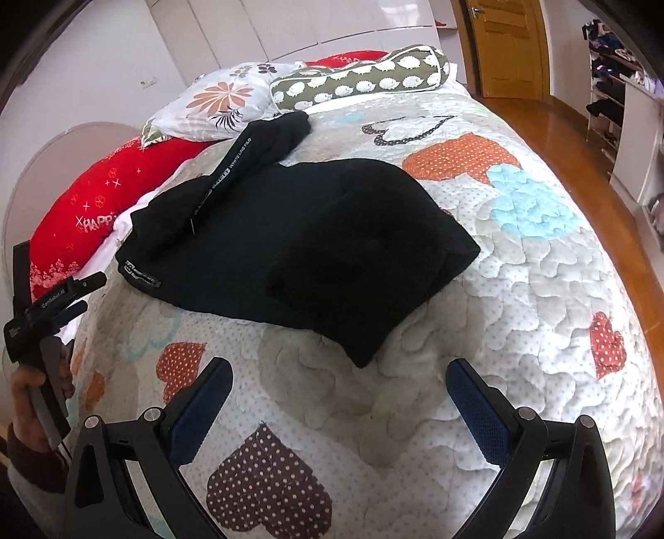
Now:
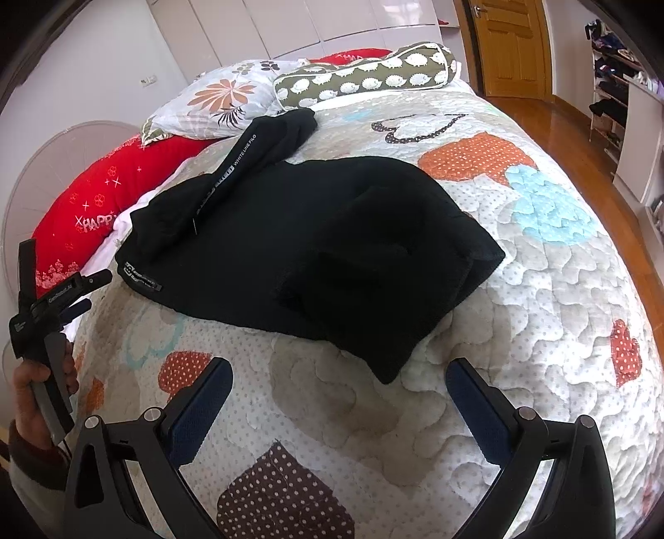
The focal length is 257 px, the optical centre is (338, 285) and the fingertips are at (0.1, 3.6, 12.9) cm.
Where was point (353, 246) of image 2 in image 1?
[336, 243]
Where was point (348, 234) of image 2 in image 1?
[332, 231]
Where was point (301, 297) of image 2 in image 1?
[288, 290]
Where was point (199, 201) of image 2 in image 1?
[197, 202]
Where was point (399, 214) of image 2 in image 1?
[380, 213]
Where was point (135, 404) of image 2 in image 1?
[134, 394]
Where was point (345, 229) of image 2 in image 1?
[329, 227]
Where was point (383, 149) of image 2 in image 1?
[371, 151]
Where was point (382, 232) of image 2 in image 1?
[363, 230]
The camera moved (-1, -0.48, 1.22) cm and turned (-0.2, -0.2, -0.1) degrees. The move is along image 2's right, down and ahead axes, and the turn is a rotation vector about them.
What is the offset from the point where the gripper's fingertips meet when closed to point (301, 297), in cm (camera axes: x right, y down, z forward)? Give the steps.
In image 1: (288, 290)
Lens distortion: too large to triangulate
Depth by eye ≈ 14.8 cm
Right of the camera = (x − centre x) × depth / focal length = (301 − 338) × 14.8 / 257 = -2.1 cm
Down from the camera = (y − centre y) × depth / focal length = (297 − 285) × 14.8 / 257 = 0.7 cm
Offset = (right, down, depth) − fingertips = (-2.1, 0.7, 14.8) − (0.1, 3.6, 12.9) = (-2.2, -2.9, 1.9) cm
Between the fingers? no
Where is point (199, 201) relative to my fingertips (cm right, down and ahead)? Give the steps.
In image 1: (197, 202)
Lens distortion: too large to triangulate
Depth by eye ≈ 25.6 cm
Right of the camera ≈ -16.3 cm
Down from the camera ≈ -9.9 cm
Offset = (right, down, depth) − fingertips = (-16.3, -9.9, 25.6) − (0.1, 3.6, 12.9) = (-16.4, -13.5, 12.7) cm
Between the fingers? no
